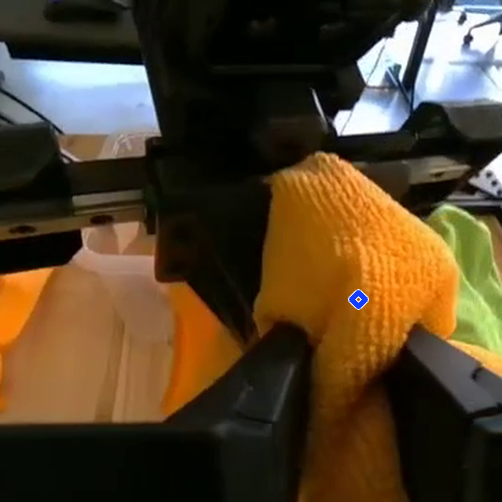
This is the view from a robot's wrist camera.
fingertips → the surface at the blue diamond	2.4 cm
